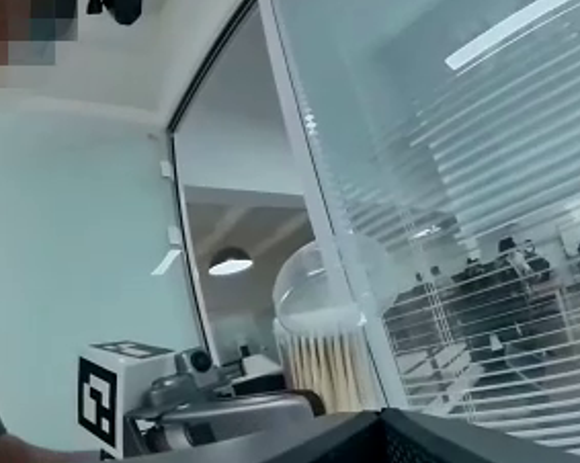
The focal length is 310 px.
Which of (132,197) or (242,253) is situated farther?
(242,253)

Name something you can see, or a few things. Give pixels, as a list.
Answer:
- container (314,349)

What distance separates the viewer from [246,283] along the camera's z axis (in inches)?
163.74

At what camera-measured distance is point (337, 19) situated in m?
0.657

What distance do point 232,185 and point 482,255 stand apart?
1.744 m

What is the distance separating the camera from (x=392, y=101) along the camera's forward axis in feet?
1.761

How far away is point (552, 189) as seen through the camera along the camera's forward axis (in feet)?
1.052

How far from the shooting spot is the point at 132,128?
1.517 m

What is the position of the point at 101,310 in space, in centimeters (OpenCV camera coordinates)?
(-74.9, 28.6, 117.5)

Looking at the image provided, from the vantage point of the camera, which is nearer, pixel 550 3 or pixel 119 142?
pixel 550 3

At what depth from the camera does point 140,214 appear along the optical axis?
1402 mm

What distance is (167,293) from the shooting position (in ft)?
4.369

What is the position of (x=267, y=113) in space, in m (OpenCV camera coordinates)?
(-0.156, -0.718, 1.908)

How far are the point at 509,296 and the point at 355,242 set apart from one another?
31.4 cm

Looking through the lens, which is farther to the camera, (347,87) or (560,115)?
(347,87)

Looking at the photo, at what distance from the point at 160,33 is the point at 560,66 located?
2.138 meters

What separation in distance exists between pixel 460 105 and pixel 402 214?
0.210m

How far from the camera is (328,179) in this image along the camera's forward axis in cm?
65.7
